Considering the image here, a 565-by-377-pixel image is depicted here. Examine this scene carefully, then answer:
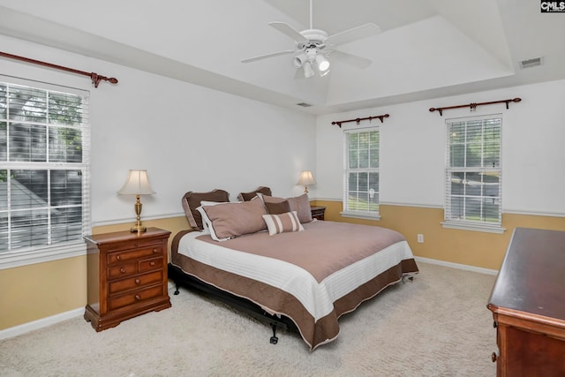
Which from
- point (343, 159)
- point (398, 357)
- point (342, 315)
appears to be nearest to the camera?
point (398, 357)

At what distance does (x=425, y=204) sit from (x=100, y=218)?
4249mm

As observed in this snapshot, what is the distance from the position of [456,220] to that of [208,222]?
136 inches

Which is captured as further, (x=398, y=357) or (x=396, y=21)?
(x=396, y=21)

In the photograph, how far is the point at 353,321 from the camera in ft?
8.90

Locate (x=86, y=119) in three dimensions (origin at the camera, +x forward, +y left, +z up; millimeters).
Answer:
(2992, 1902, 667)

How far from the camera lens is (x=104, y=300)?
264cm

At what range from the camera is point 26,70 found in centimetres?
263

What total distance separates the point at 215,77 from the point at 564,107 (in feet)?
13.4

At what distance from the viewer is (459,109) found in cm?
430

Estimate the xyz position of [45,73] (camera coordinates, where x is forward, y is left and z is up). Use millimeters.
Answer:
(2740, 2102, 1018)

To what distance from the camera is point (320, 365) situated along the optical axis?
2.11 m

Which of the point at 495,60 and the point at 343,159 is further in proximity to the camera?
the point at 343,159

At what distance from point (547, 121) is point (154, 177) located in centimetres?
468

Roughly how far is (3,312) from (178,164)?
2.06 metres

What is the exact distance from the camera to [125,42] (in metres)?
2.71

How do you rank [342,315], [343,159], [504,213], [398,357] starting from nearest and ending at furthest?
[398,357], [342,315], [504,213], [343,159]

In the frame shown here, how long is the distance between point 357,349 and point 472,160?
10.7ft

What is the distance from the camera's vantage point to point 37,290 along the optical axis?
270 centimetres

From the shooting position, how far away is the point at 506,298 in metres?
0.87

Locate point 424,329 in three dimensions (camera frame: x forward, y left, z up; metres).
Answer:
(2.58, -1.18, -1.18)

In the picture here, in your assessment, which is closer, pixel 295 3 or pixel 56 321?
pixel 56 321

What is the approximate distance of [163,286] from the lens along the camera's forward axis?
304 centimetres
